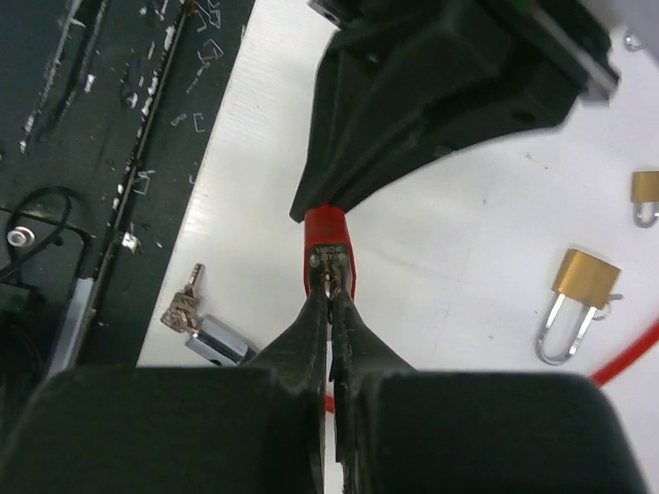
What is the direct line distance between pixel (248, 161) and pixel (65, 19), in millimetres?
Just about 142 mm.
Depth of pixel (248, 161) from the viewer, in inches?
About 11.8 in from the camera.
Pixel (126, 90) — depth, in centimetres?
27.0 cm or so.
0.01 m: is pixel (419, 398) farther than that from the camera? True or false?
True.
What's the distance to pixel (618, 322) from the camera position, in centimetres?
Roughly 42.7 cm.
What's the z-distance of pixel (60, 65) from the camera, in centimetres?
Around 25.7 cm.
